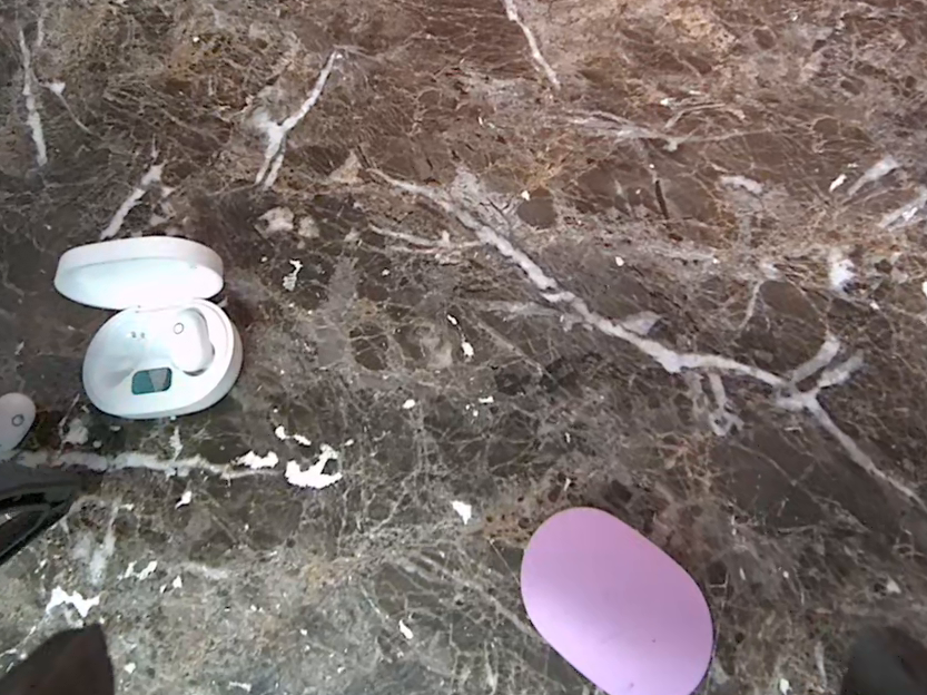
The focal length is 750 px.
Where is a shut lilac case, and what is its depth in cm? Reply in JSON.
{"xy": [615, 608], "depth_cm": 22.1}
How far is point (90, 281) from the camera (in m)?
0.273
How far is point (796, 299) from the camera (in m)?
0.275
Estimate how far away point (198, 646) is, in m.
0.258
